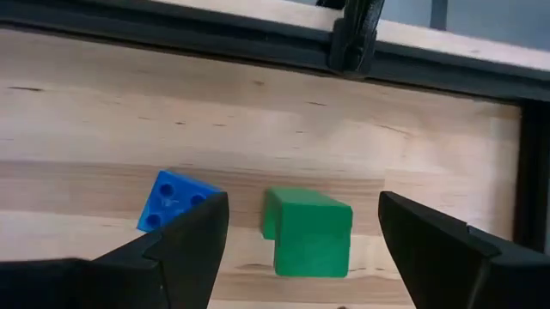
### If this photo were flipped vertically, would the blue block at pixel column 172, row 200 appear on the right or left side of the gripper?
left

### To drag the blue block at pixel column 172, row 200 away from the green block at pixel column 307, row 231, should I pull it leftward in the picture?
yes

